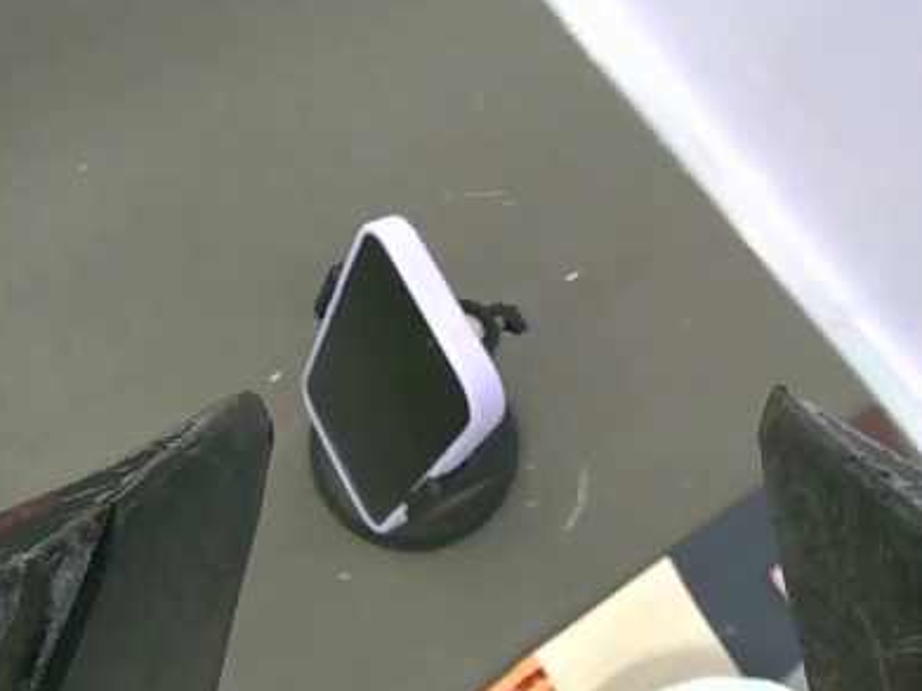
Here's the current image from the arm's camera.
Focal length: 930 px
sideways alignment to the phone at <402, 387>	0.042m to the left
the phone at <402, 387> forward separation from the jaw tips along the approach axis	0.092m
